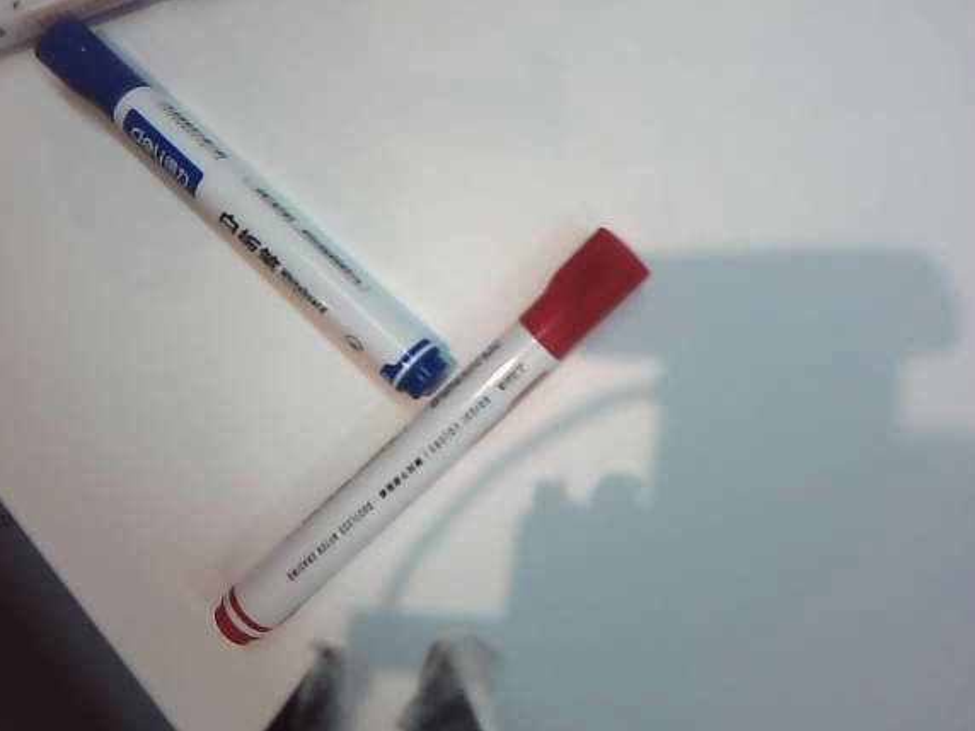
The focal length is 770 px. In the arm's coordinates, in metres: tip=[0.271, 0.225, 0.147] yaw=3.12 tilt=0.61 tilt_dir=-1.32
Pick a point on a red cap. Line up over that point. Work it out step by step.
Red cap: at (604, 273)
Spot straight below the gripper: (506, 505)
Offset right in the picture ~ 0.024 m
Offset up in the picture ~ 0.060 m
Picture right, in the arm's axes = (cos(yaw), sin(yaw)) = (cos(3.12), sin(3.12)) = (-1.000, 0.022)
Picture up, in the arm's axes = (-sin(yaw), cos(yaw)) = (-0.022, -1.000)
Move = offset right * picture right + offset up * picture up = 0.024 * (-1.000, 0.022) + 0.060 * (-0.022, -1.000) = (-0.025, -0.059) m
Target = tip + move = (0.271, 0.225) + (-0.025, -0.059) = (0.246, 0.166) m
Distance to move = sqrt((-0.025)**2 + (-0.059)**2) = 0.064 m
Lined up before the move (within 0.02 m)? 0.064 >= 0.02, so no
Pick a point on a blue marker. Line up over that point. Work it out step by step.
Blue marker: at (251, 215)
Spot straight below the gripper: (506, 505)
Offset right in the picture ~ -0.068 m
Offset up in the picture ~ 0.075 m
Picture right, in the arm's axes = (cos(yaw), sin(yaw)) = (cos(3.12), sin(3.12)) = (-1.000, 0.022)
Picture up, in the arm's axes = (-sin(yaw), cos(yaw)) = (-0.022, -1.000)
Move = offset right * picture right + offset up * picture up = -0.068 * (-1.000, 0.022) + 0.075 * (-0.022, -1.000) = (0.066, -0.076) m
Target = tip + move = (0.271, 0.225) + (0.066, -0.076) = (0.337, 0.149) m
Distance to move = sqrt(0.066**2 + (-0.076)**2) = 0.101 m
Lined up before the move (within 0.02 m)? 0.101 >= 0.02, so no
